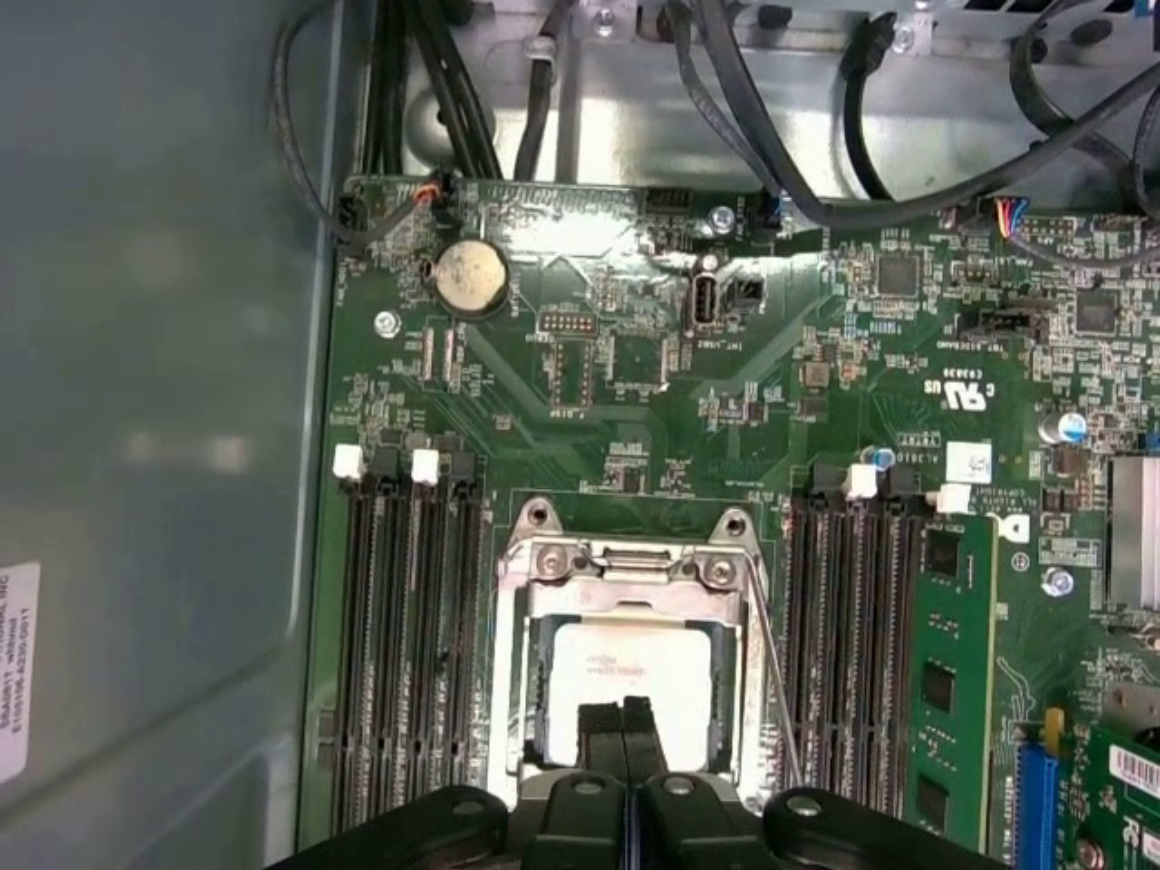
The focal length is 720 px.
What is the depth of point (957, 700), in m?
0.178
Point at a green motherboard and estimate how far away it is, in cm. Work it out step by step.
Pixel: (655, 363)
Edges: (320, 511), (1114, 533)
Size in pixels = √((1114 − 320)² + (533 − 511)²) = 794 px
Physical size ≈ 22.6 cm
Distance = focal length × physical size / size in pixels = 720 × 22.6 / 794 = 20.5 cm
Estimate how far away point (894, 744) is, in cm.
19.7
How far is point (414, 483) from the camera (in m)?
0.196
